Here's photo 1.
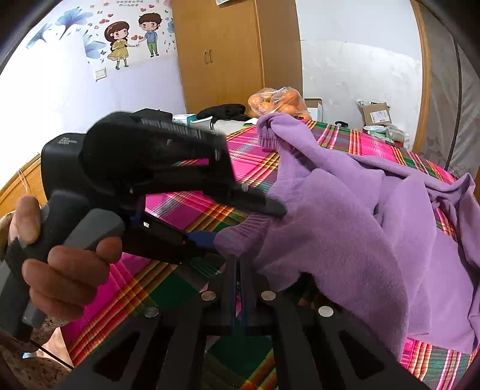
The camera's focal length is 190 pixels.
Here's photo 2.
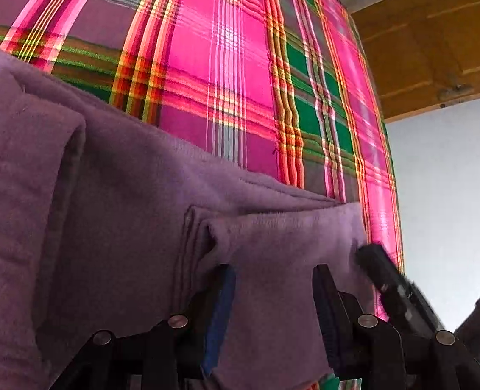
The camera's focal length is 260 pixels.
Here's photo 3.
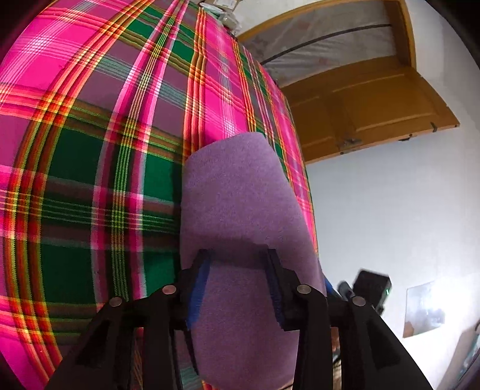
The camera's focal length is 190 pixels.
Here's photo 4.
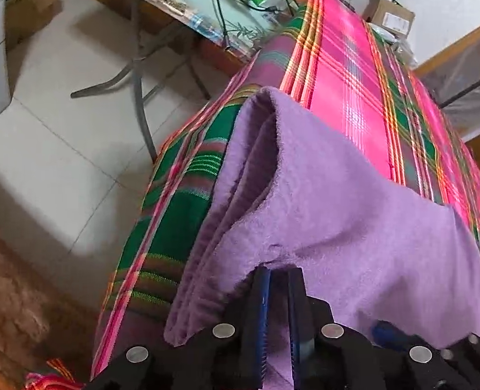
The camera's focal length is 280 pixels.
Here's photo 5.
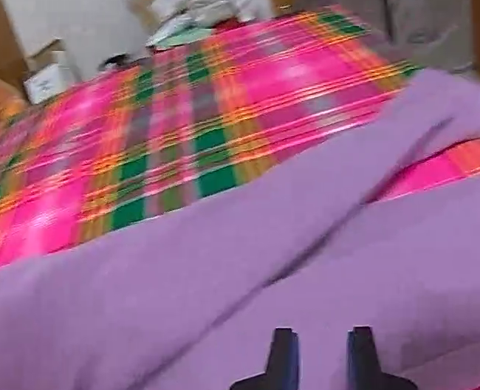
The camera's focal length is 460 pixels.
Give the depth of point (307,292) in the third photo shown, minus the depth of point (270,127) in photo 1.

-20.3 cm.

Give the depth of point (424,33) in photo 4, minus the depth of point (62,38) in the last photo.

-50.3 cm.

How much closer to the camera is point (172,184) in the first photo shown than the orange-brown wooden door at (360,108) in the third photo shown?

95.7 cm.

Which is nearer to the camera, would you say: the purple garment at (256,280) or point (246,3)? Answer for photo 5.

The purple garment at (256,280).

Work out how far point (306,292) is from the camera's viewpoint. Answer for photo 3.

7.4 cm.

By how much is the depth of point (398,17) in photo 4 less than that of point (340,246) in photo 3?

25.8 cm.

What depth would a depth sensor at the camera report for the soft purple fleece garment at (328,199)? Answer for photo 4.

15.3 cm.

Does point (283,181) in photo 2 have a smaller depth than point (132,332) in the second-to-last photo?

No.

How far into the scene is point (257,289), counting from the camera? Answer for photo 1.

8.4 cm.

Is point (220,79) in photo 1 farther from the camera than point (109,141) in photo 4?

Yes.

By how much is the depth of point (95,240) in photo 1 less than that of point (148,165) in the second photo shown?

4.0 cm.

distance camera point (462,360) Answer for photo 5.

16.9 cm.

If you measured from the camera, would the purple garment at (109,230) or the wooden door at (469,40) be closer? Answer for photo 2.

The purple garment.

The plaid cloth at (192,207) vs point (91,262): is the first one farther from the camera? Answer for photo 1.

Yes.

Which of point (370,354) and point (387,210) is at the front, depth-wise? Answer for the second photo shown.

Point (370,354).

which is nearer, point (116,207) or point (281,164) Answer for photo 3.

Point (116,207).

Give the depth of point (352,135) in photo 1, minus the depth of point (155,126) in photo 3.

26.5 cm.

